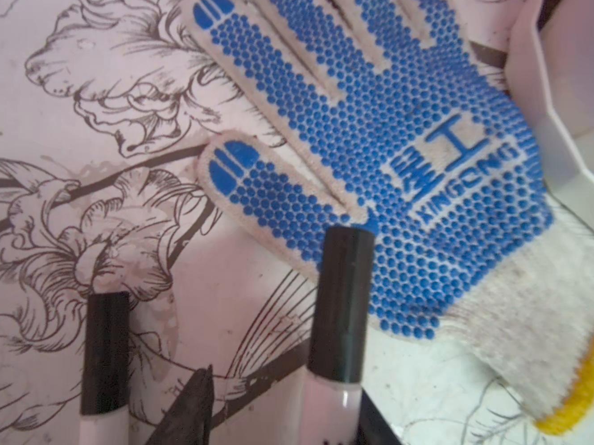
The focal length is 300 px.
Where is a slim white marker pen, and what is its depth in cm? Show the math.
Position in the image: (338, 332)
Edge pixels: (308, 356), (362, 363)
Apparent size = sqrt((362 - 308)^2 + (363 - 356)^2) = 54 px
True size ≈ 1.3 cm
Depth = focal length * true size / apparent size = 300 * 1.3 / 54 = 7.2 cm
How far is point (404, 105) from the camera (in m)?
0.133
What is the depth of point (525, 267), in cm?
11.8
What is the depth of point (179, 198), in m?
0.120
